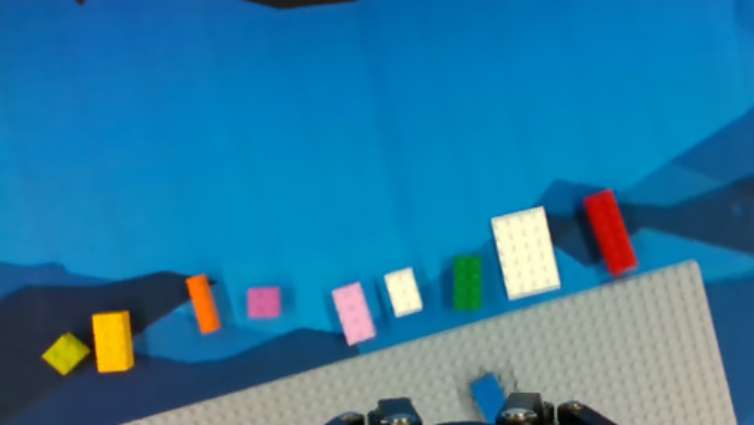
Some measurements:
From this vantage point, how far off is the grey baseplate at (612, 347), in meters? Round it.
About 0.41 m.
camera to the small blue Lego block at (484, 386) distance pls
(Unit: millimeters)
About 397 mm.
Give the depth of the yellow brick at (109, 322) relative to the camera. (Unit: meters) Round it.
About 0.38 m.
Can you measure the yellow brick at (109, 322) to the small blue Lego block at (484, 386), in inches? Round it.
About 9 in.
